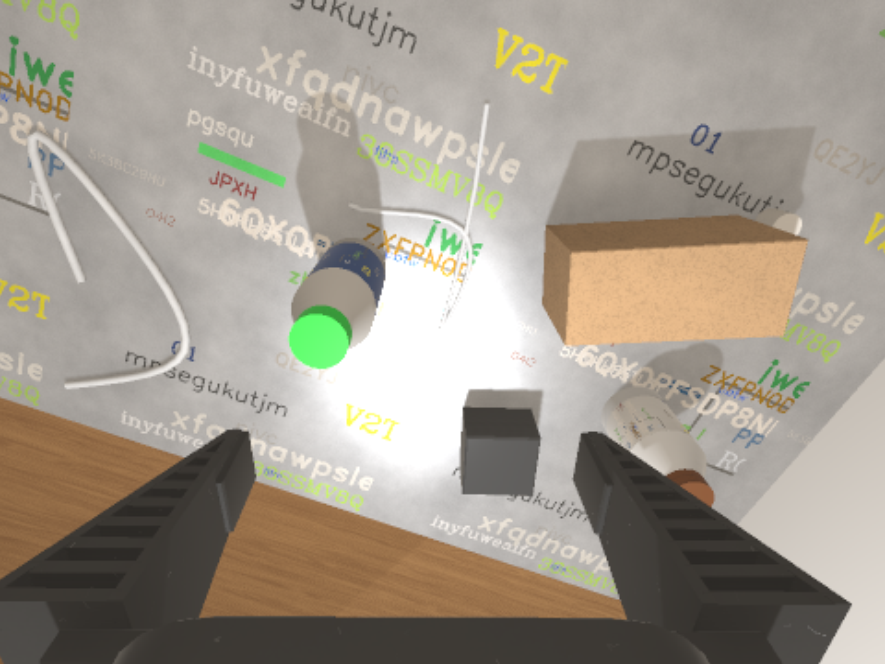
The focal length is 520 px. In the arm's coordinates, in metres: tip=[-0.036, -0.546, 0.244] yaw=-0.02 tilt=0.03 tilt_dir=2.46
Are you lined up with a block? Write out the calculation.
Block: pixel (498, 450)
Where the gripper would land: (426, 235)
Gap right in the picture ≈ 0.057 m
Gap up in the picture ≈ -0.150 m
Picture right, in the arm's axes = (cos(yaw), sin(yaw)) = (cos(-0.02), sin(-0.02)) = (1.000, -0.020)
Picture up, in the arm's axes = (-sin(yaw), cos(yaw)) = (0.020, 1.000)
Move = gap right × picture right + gap up × picture up = 0.057 × (1.000, -0.020) + (-0.150) × (0.020, 1.000) = (0.054, -0.151) m
New position = tip + move = (-0.036, -0.546) + (0.054, -0.151) = (0.018, -0.697) m
Length of the move = √(0.054² + (-0.151)²) = 0.160 m
Lined up (within 0.02 m)? 0.160 ≥ 0.02, so no
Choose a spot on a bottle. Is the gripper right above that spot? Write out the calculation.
Bottle: pixel (336, 303)
Where the gripper would land: (426, 235)
Gap right in the picture ≈ -0.046 m
Gap up in the picture ≈ -0.012 m
Picture right, in the arm's axes = (cos(yaw), sin(yaw)) = (cos(-0.02), sin(-0.02)) = (1.000, -0.020)
Picture up, in the arm's axes = (-sin(yaw), cos(yaw)) = (0.020, 1.000)
Move = gap right × picture right + gap up × picture up = -0.046 × (1.000, -0.020) + (-0.012) × (0.020, 1.000) = (-0.046, -0.011) m
New position = tip + move = (-0.036, -0.546) + (-0.046, -0.011) = (-0.082, -0.557) m
Length of the move = √((-0.046)² + (-0.011)²) = 0.047 m
Lined up (within 0.02 m)? 0.047 ≥ 0.02, so no
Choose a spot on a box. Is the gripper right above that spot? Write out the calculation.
Box: pixel (670, 279)
Where the gripper would land: (426, 235)
Gap right in the picture ≈ 0.141 m
Gap up in the picture ≈ -0.007 m
Picture right, in the arm's axes = (cos(yaw), sin(yaw)) = (cos(-0.02), sin(-0.02)) = (1.000, -0.020)
Picture up, in the arm's axes = (-sin(yaw), cos(yaw)) = (0.020, 1.000)
Move = gap right × picture right + gap up × picture up = 0.141 × (1.000, -0.020) + (-0.007) × (0.020, 1.000) = (0.141, -0.010) m
New position = tip + move = (-0.036, -0.546) + (0.141, -0.010) = (0.105, -0.556) m
Length of the move = √(0.141² + (-0.010)²) = 0.141 m
Lined up (within 0.02 m)? 0.141 ≥ 0.02, so no
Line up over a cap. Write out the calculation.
Cap: pixel (780, 220)
Where the gripper would land: (426, 235)
Gap right in the picture ≈ 0.229 m
Gap up in the picture ≈ 0.018 m
Picture right, in the arm's axes = (cos(yaw), sin(yaw)) = (cos(-0.02), sin(-0.02)) = (1.000, -0.020)
Picture up, in the arm's axes = (-sin(yaw), cos(yaw)) = (0.020, 1.000)
Move = gap right × picture right + gap up × picture up = 0.229 × (1.000, -0.020) + 0.018 × (0.020, 1.000) = (0.229, 0.013) m
New position = tip + move = (-0.036, -0.546) + (0.229, 0.013) = (0.193, -0.533) m
Length of the move = √(0.229² + 0.013²) = 0.229 m
Already lined up (within 0.02 m)? 0.229 ≥ 0.02, so no
